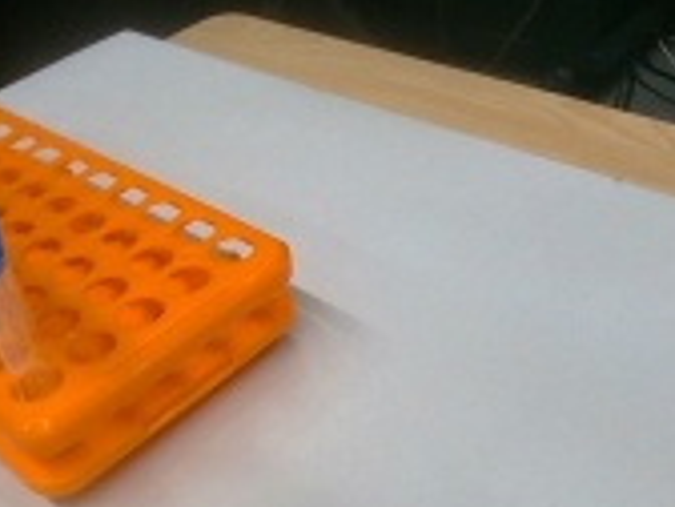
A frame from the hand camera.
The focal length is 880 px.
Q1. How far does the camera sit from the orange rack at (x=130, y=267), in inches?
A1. 13.1 in.

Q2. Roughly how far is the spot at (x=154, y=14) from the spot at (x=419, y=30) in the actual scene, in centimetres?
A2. 49.8 cm.

